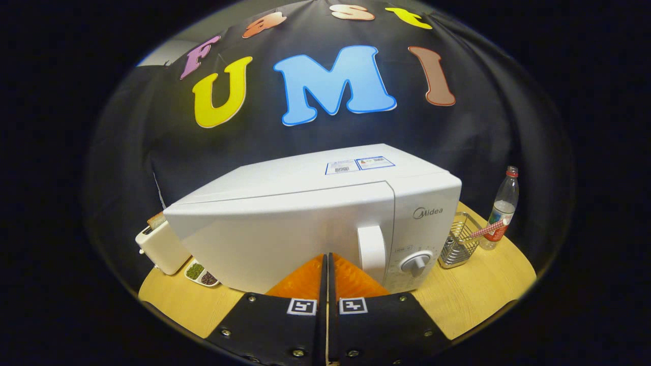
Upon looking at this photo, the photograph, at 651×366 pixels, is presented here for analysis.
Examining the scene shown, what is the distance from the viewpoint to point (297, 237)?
0.469ft

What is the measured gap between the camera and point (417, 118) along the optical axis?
40.7cm

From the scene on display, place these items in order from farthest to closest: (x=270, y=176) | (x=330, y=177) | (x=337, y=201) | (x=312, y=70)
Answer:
(x=312, y=70) > (x=270, y=176) > (x=330, y=177) > (x=337, y=201)

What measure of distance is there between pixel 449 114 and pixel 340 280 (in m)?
0.586

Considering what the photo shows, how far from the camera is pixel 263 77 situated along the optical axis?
39.5 centimetres

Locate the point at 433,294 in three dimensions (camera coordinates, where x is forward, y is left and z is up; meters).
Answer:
(0.196, -0.186, -0.216)

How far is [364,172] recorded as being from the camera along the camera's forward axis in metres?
0.173

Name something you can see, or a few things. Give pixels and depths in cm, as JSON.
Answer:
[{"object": "microwave", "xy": [315, 218], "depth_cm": 13.2}]

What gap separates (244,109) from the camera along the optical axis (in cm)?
43.9

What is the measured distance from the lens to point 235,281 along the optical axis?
0.704 feet

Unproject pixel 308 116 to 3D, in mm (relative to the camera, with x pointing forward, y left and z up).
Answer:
(445, 63, 246)

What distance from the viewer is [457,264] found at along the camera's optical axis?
0.228 m

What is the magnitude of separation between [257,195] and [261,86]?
49.4 cm

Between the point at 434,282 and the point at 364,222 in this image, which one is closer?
the point at 364,222

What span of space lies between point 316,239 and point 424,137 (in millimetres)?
475

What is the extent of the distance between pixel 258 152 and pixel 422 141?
51.9 centimetres

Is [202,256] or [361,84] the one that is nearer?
[202,256]

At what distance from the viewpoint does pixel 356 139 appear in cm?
45.9
